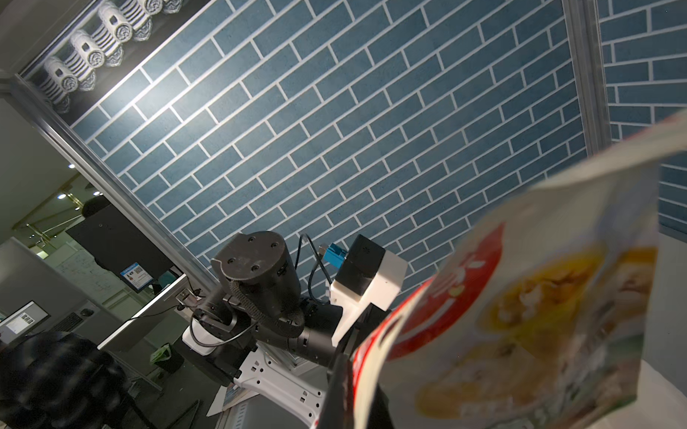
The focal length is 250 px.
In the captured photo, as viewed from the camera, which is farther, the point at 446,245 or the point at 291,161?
the point at 446,245

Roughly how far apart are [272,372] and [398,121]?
541 millimetres

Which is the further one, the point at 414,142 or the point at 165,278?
the point at 165,278

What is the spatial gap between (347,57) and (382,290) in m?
0.480

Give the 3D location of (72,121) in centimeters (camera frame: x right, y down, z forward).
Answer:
(-56.2, -17.9, 53.2)

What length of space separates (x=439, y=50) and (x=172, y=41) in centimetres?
52.5

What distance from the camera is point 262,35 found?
49.6 cm

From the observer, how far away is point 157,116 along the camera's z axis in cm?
53.8

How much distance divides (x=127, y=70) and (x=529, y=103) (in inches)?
33.39

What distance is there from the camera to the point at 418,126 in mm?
577

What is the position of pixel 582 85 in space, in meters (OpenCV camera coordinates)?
(0.527, -0.266, 0.552)

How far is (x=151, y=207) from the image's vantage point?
612mm

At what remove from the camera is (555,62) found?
1.771 feet

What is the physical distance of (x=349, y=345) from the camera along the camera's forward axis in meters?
0.231

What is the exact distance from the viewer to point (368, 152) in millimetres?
593

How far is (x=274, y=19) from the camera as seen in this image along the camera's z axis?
488 millimetres

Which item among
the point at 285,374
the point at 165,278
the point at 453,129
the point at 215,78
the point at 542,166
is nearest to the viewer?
the point at 285,374

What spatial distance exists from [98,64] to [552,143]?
38.98 inches

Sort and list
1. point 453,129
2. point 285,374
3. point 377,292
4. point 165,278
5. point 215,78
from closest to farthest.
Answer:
point 377,292
point 285,374
point 215,78
point 453,129
point 165,278

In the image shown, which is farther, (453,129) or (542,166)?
(542,166)

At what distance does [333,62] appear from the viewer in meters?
0.521

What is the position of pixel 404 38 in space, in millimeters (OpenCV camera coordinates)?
(125, -330, 512)

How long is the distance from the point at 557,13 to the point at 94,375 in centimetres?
282.1
